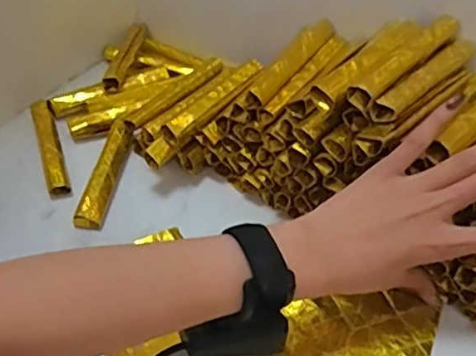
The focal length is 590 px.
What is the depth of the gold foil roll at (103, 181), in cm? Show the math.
Opposite edges: (126, 122), (84, 229)
Physical span ≈ 10.9 cm
Span in the image = sqrt((126 - 84)^2 + (229 - 122)^2) = 115 px
Distance = focal length * physical span / span in the image = 590 * 10.9 / 115 = 55.9 cm
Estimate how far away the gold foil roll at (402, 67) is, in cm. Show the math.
Opposite edges: (354, 105), (454, 18)
Physical span ≈ 10.1 cm
Span in the image = sqrt((454 - 354)^2 + (105 - 18)^2) = 133 px
Distance = focal length * physical span / span in the image = 590 * 10.1 / 133 = 44.8 cm
